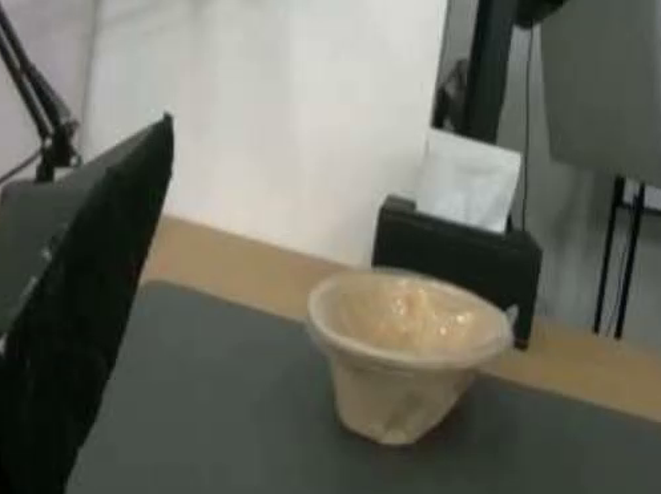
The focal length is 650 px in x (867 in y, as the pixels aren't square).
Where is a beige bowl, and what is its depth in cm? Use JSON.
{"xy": [408, 387], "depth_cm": 44.3}
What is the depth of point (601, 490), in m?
0.487
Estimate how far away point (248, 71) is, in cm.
96.0
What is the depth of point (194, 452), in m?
0.415
